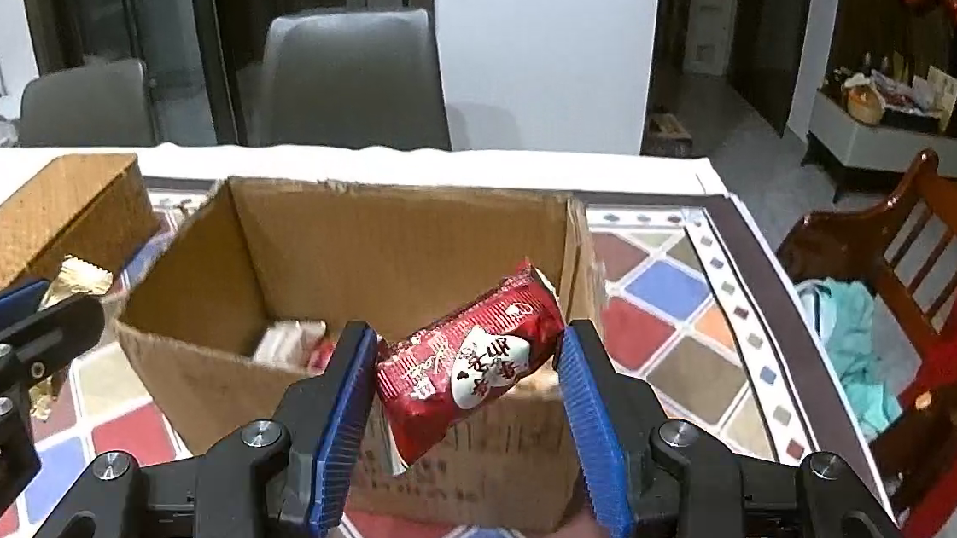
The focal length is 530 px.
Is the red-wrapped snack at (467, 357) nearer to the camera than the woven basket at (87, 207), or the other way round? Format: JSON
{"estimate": "red-wrapped snack"}
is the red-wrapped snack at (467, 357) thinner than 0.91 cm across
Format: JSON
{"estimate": false}
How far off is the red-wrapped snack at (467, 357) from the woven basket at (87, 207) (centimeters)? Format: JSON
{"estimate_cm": 48.1}
